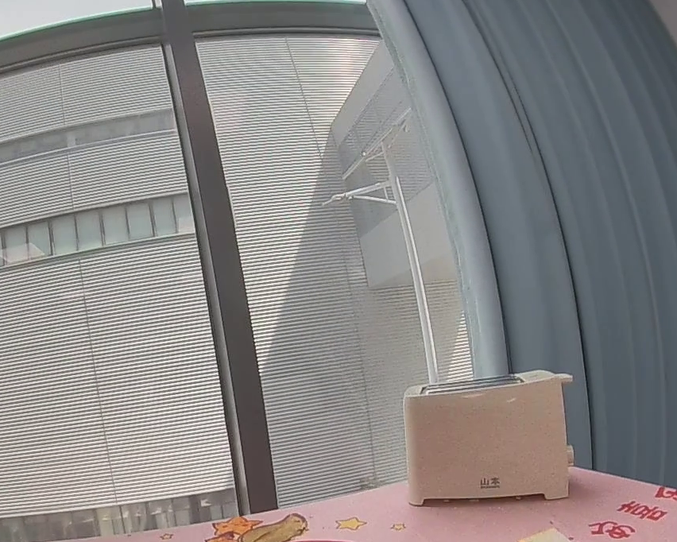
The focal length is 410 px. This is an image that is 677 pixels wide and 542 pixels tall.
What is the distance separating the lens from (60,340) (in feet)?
2.64

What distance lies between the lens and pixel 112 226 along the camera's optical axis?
913 mm

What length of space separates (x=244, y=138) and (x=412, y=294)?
1.914 ft

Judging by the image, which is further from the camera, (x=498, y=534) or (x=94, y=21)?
(x=94, y=21)

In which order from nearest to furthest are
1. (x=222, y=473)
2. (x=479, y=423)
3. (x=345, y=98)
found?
(x=479, y=423) → (x=222, y=473) → (x=345, y=98)

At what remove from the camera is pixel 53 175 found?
2.938 feet

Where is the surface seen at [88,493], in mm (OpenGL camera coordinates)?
(-556, -509, -741)

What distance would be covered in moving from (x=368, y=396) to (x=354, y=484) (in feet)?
0.72

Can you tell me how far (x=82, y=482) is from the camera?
29.22 inches

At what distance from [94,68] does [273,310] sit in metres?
0.84

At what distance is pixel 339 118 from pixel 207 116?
0.37 meters

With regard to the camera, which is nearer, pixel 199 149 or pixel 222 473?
pixel 222 473

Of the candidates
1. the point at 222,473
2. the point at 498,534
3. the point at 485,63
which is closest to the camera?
the point at 498,534

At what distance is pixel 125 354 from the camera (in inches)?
33.53

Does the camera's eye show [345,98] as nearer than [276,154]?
No

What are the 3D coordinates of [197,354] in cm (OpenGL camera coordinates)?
(-31.9, -18.9, -90.9)

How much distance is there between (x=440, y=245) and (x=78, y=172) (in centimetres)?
96.1

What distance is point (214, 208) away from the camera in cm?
92.7

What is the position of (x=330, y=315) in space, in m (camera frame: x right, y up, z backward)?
(-0.019, -0.108, -1.041)

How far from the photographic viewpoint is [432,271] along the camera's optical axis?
1168mm

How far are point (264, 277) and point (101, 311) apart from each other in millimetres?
399

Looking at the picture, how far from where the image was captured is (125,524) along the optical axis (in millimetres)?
755

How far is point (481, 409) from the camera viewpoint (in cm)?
55.4
